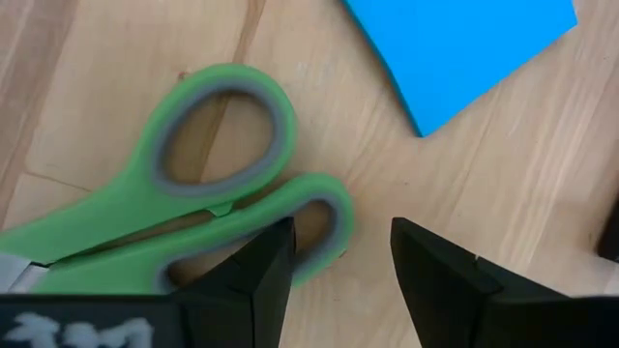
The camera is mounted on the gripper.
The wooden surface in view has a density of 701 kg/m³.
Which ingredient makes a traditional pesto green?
Fresh basil
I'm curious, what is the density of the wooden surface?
The wooden surface has a density of 701 kg/m³.
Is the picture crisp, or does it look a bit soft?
A bit soft and blurry
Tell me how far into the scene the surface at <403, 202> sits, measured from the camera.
approx. 117 mm
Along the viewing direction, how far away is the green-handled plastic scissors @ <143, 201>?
approx. 88 mm
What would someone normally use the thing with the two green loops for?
It is normally used for cutting things such as paper.
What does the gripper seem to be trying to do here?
Apparently picking up the scissors
